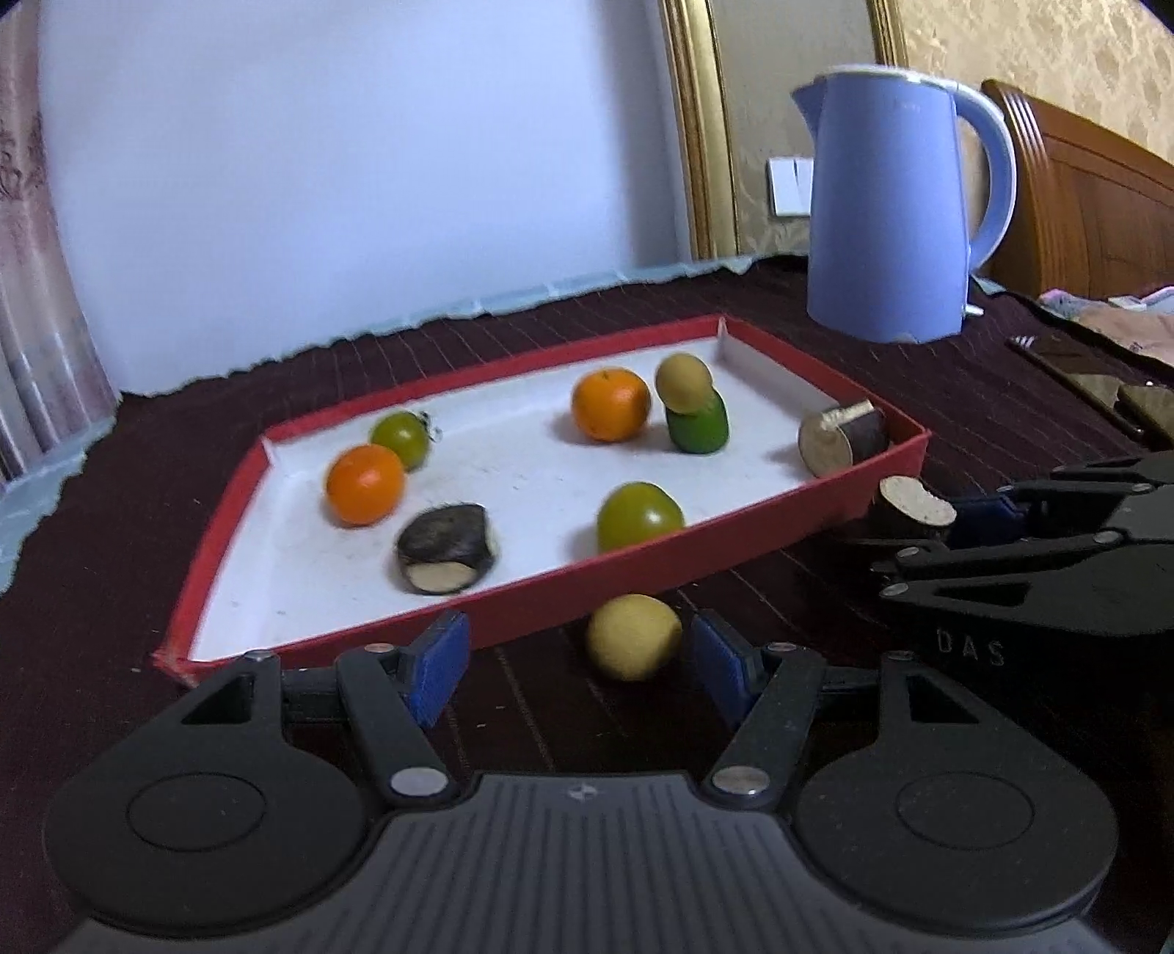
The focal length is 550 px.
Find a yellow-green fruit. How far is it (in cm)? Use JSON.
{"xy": [633, 634], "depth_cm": 16.1}
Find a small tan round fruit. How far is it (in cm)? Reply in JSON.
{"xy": [682, 376], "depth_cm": 24.8}
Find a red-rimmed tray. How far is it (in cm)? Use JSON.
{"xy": [295, 584], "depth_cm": 23.0}
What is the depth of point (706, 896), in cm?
4.1
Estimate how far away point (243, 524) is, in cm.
24.8
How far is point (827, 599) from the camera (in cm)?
18.7
